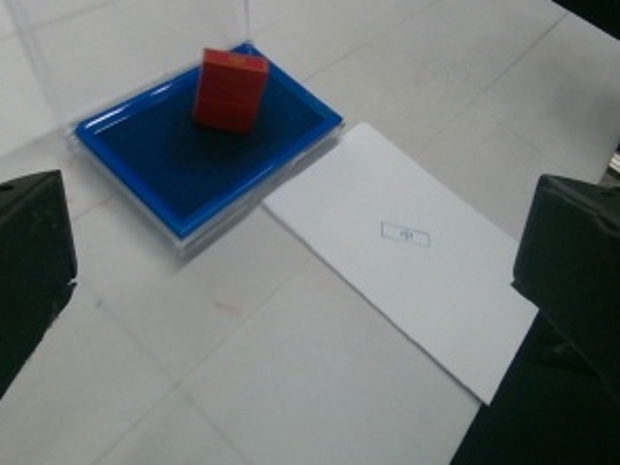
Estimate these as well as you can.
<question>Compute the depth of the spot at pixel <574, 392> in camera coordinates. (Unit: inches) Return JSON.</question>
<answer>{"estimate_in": 9.8}</answer>
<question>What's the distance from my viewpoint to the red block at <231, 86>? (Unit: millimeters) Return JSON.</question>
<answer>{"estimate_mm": 227}</answer>
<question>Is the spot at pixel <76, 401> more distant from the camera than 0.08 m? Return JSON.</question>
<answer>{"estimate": true}</answer>
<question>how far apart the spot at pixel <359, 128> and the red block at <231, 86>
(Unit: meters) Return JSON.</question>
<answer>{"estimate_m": 0.107}</answer>
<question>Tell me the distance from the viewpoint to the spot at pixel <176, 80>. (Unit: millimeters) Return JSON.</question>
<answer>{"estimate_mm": 255}</answer>
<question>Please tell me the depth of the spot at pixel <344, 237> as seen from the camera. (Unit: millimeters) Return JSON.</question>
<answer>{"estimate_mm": 253}</answer>
